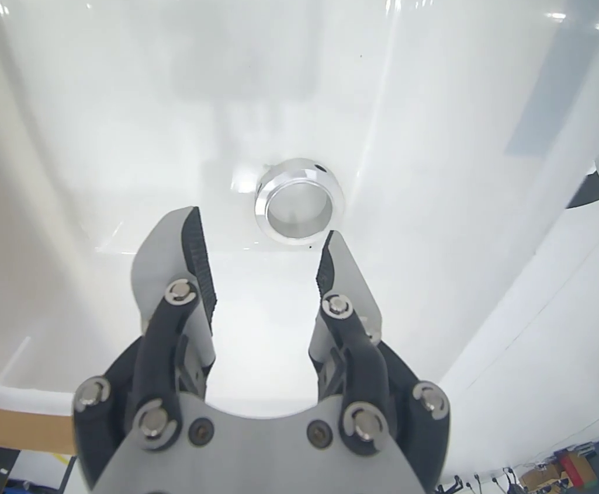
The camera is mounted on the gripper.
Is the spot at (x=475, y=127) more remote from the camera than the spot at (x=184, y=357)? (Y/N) Y
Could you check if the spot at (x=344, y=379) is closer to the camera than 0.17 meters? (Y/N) Y
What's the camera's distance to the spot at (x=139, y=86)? 0.117 meters
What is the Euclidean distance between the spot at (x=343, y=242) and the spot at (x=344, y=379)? 0.064 meters
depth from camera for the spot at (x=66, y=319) 0.185 meters
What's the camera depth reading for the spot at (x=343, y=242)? 0.126 meters
